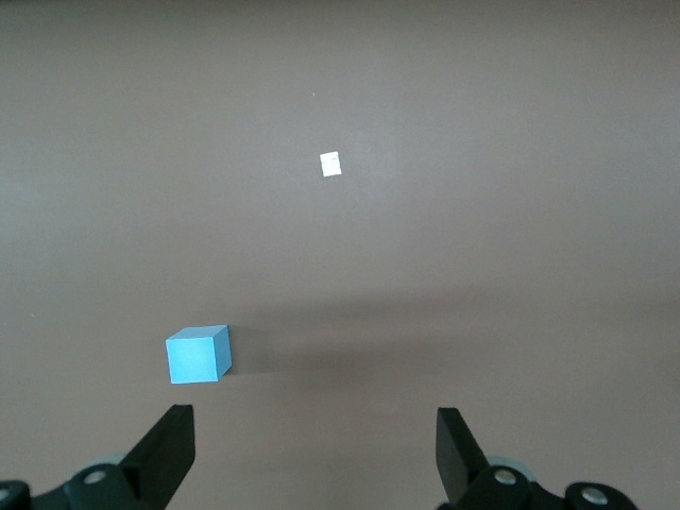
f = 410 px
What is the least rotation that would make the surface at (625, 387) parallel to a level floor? 0°.
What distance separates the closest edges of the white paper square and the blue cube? 24.1 cm.
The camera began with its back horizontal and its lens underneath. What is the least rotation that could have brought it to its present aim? 8°.
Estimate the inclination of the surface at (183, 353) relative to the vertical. 85°.
